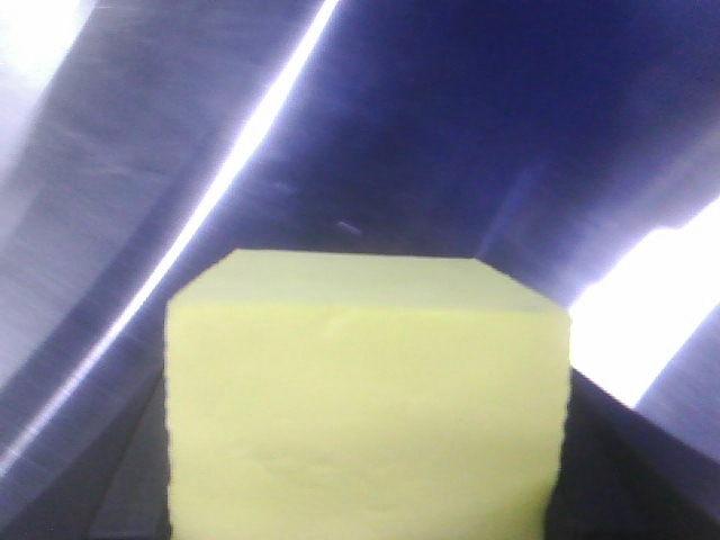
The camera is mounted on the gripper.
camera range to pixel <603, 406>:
0.089 meters.
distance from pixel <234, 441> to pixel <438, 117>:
0.117 meters.
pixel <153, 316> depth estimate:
0.162 meters.
